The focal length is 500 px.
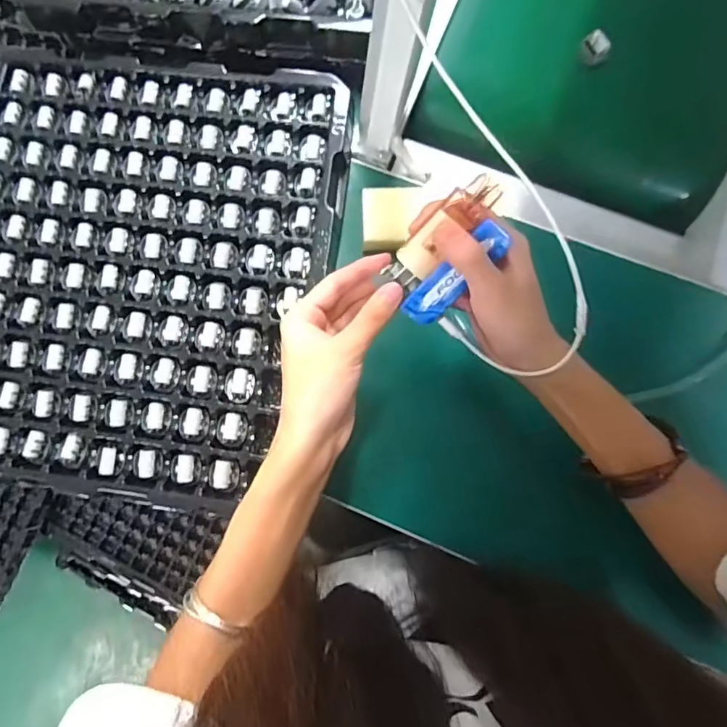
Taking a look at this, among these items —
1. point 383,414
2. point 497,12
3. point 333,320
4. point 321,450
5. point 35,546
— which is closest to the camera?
point 321,450

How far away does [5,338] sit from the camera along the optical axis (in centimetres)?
40.2

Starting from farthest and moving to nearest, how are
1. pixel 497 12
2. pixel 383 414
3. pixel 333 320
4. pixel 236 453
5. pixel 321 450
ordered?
pixel 497 12
pixel 383 414
pixel 236 453
pixel 333 320
pixel 321 450

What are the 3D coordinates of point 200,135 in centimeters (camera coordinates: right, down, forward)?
(-15.5, -21.6, 44.3)

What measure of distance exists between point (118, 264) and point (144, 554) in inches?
31.72

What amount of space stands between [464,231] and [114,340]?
30.2 centimetres

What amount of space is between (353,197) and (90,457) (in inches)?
13.02

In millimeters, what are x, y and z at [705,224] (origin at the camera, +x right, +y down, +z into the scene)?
(328, -139, 526)

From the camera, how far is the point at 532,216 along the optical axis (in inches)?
20.81

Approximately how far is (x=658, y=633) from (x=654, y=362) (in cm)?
22.2

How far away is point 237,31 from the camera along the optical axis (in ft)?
1.413

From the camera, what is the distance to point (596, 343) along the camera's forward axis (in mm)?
484

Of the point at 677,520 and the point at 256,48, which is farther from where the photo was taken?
the point at 256,48

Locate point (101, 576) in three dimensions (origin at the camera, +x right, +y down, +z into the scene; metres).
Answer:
(-0.554, 0.443, 1.037)

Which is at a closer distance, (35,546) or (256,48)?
(256,48)

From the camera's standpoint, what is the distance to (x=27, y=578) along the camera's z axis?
102.5cm

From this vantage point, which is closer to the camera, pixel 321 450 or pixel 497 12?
pixel 321 450

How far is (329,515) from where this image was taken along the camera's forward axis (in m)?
0.534

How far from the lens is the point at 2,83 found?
16.77 inches

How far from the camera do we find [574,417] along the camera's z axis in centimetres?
36.5

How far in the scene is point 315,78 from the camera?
0.443 metres

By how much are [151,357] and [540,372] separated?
305mm

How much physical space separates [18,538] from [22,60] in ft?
2.938
